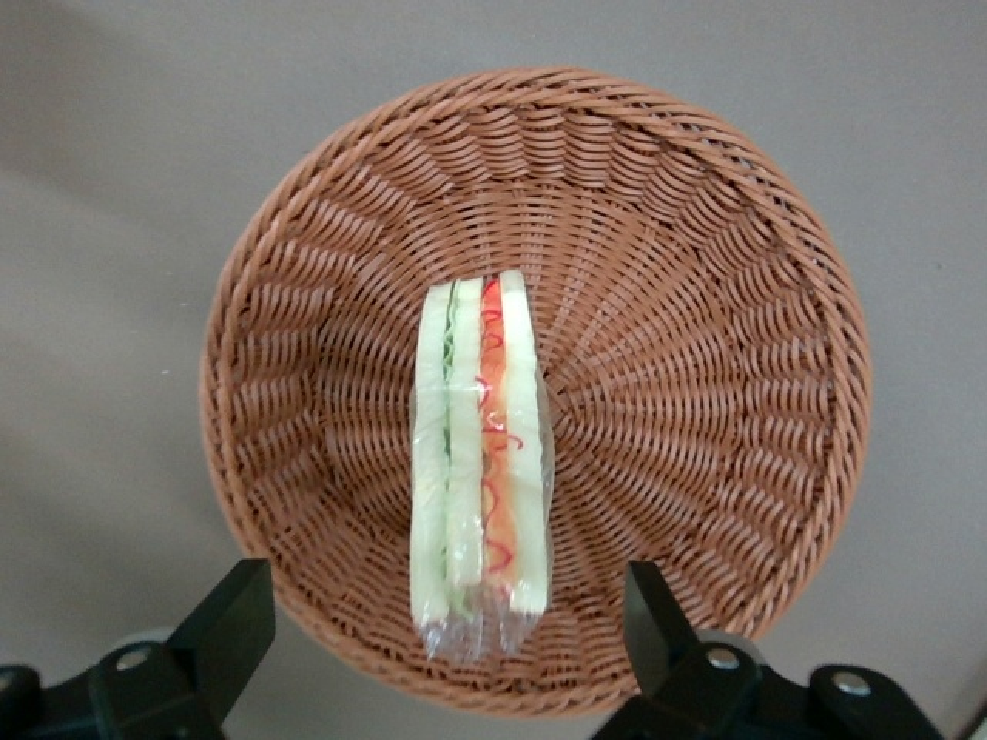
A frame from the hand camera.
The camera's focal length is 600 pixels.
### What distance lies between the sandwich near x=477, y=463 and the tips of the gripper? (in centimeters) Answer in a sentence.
The distance from the fingertips to the sandwich near x=477, y=463 is 6.4 cm.

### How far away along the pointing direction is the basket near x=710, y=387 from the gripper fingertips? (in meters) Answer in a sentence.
Along where the gripper points, the separation between its tips and the basket near x=710, y=387 is 0.139 m.

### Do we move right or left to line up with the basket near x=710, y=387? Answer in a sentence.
Measured against the claw, the basket near x=710, y=387 lies right.

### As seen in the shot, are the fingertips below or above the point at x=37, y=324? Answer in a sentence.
The fingertips appear below the point at x=37, y=324 in the shot.

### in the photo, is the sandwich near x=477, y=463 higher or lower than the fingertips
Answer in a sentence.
In the photo, the sandwich near x=477, y=463 appears higher than the fingertips.

